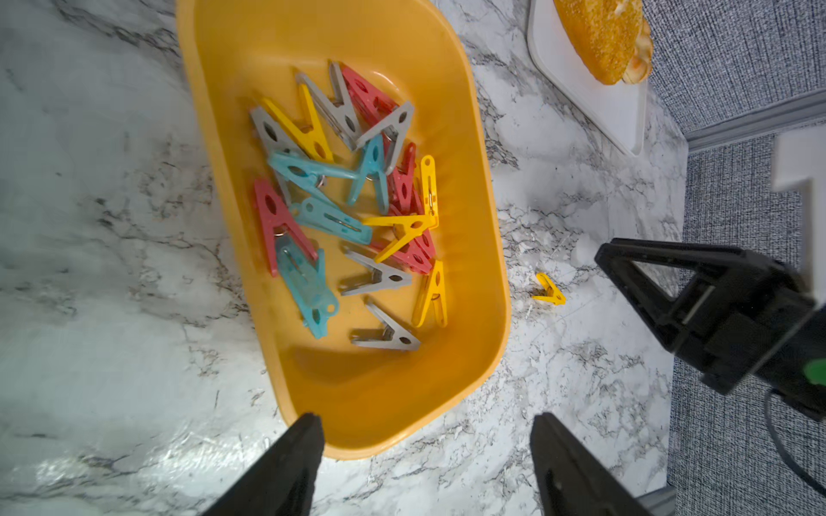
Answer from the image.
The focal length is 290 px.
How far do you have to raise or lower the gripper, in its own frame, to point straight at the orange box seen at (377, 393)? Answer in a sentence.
The up/down offset of the orange box seen at (377, 393) from the tool axis, in the gripper frame, is 8.0 cm down.
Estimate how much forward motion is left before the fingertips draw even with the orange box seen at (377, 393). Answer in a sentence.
The along-axis distance from the fingertips to the orange box seen at (377, 393) works out to 7.9 cm.
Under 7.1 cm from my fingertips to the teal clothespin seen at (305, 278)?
no
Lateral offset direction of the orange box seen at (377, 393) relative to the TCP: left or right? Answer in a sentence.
Relative to the gripper, the orange box seen at (377, 393) is on the left.
